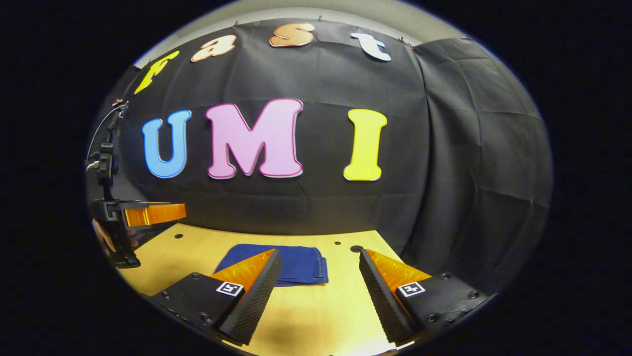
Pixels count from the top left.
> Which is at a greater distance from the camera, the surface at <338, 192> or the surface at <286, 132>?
the surface at <338, 192>
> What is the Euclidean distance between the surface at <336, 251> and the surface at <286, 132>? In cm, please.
53.4cm
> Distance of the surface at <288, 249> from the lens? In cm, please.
55.0cm
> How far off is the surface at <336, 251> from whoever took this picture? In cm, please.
56.2cm
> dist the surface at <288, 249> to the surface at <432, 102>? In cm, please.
102.6cm
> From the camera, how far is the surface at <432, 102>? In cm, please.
54.5cm
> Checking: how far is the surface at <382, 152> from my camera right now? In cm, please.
57.4cm
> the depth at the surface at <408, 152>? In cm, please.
59.1cm
